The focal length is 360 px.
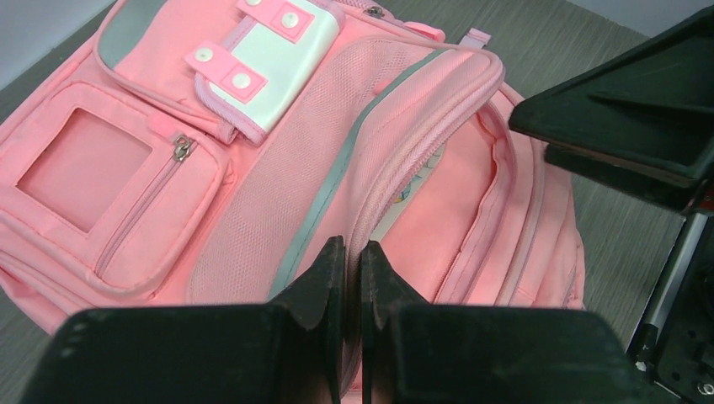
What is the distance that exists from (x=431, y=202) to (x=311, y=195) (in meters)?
0.077

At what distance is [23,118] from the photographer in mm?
255

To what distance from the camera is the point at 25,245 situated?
0.226 metres

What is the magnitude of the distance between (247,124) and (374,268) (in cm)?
16.6

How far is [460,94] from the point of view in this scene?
152 mm

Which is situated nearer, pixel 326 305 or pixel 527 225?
pixel 326 305

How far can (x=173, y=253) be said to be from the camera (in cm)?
20.8

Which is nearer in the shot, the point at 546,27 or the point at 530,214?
the point at 530,214

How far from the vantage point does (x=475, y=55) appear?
0.566ft

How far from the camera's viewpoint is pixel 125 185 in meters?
0.231

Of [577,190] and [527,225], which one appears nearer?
[527,225]

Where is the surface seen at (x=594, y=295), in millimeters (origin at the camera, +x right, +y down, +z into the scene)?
(217, 85, 329)

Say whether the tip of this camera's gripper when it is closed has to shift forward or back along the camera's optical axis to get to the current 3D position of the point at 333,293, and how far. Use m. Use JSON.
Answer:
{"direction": "back", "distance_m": 0.057}

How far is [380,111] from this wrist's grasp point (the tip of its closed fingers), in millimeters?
65

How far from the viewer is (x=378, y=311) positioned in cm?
7.4

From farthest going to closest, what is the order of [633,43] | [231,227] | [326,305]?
1. [633,43]
2. [231,227]
3. [326,305]

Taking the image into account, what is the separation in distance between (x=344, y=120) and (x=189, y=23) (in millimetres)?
143

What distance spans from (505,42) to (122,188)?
1.407 ft

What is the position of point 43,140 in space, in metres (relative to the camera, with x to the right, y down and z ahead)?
(-0.212, -0.042, 0.243)

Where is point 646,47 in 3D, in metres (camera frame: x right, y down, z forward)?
(0.114, -0.061, 0.142)

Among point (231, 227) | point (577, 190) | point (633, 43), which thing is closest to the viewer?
point (231, 227)

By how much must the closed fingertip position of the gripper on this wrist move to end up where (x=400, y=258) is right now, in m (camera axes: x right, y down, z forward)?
(0.030, 0.016, 0.072)

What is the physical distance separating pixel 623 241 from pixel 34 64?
691mm

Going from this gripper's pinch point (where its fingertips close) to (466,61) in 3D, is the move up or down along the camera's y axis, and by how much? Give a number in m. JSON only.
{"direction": "up", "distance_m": 0.085}

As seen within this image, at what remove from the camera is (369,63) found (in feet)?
0.779

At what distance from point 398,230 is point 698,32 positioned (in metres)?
0.159

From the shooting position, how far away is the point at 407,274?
0.719 feet
